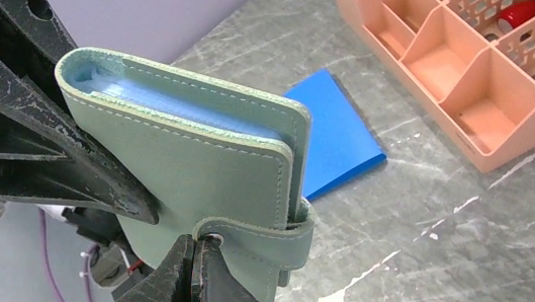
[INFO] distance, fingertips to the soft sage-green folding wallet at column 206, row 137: 1.8 inches
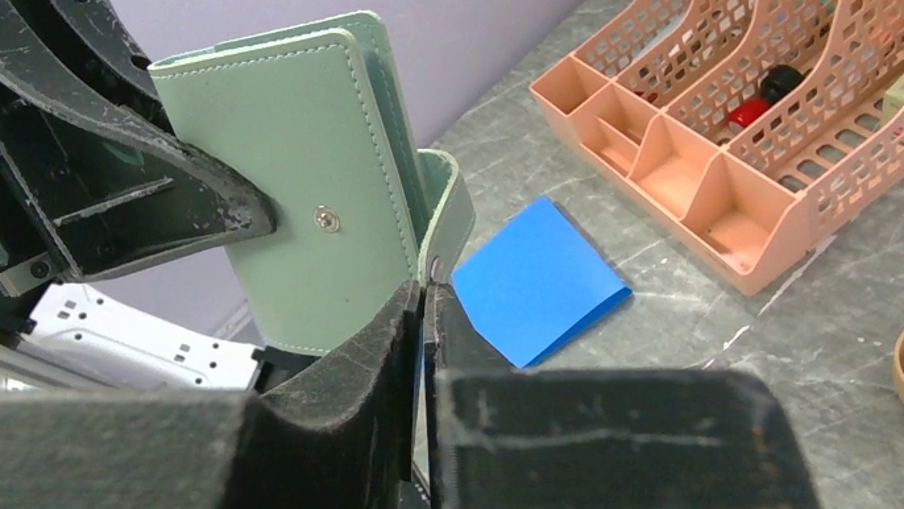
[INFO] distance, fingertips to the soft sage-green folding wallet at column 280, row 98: 2.6 inches
